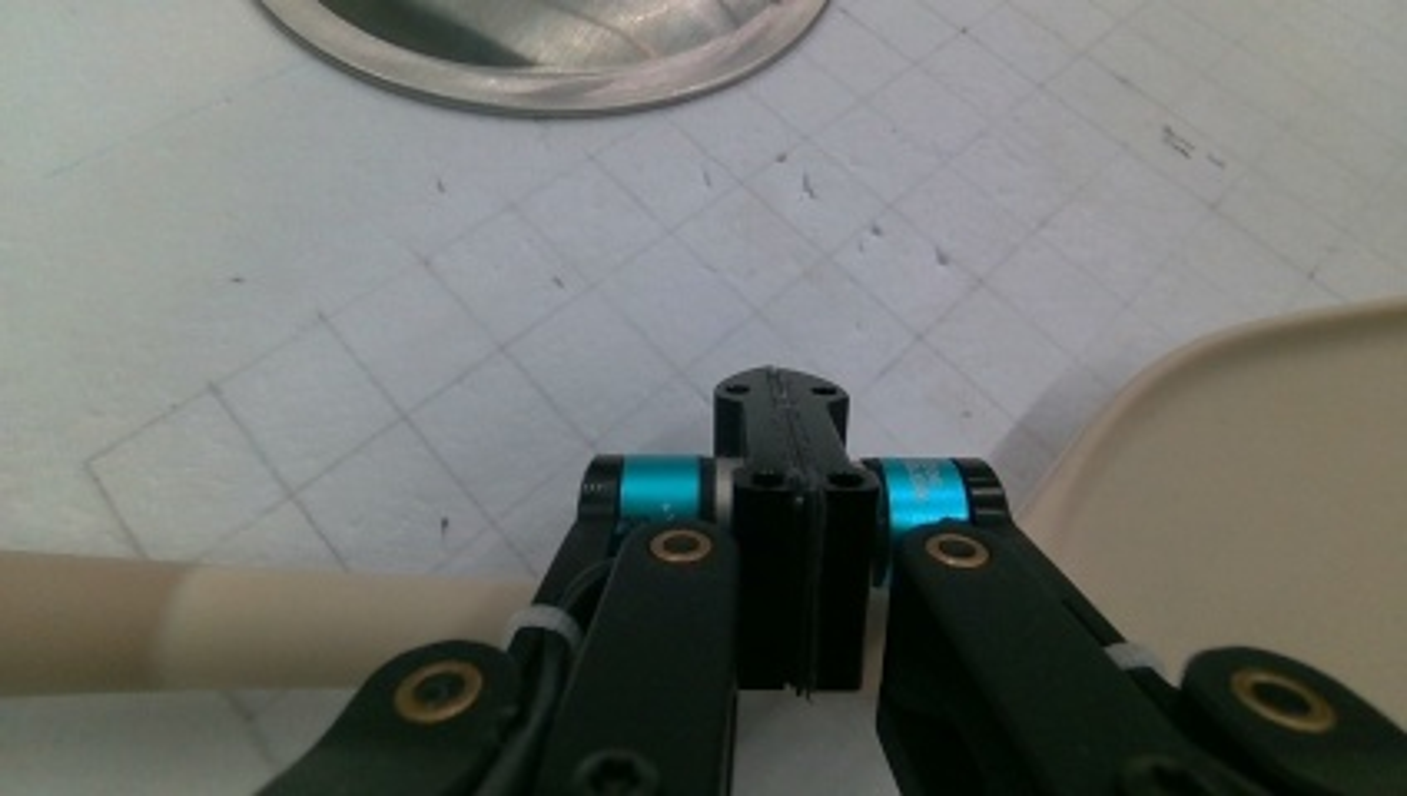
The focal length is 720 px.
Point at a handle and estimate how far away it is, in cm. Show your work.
Position in the image: (250, 621)
Edges: (265, 568), (265, 688)
Size in the image = 688 - 568 = 120 px
Real size ≈ 1.4 cm
Distance from the camera = focal length · real size / size in the image = 720 · 1.4 / 120 = 8.4 cm
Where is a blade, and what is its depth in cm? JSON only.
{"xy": [1259, 479], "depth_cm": 12.8}
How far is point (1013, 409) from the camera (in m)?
0.129
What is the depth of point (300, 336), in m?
0.120
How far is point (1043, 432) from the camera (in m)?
0.128
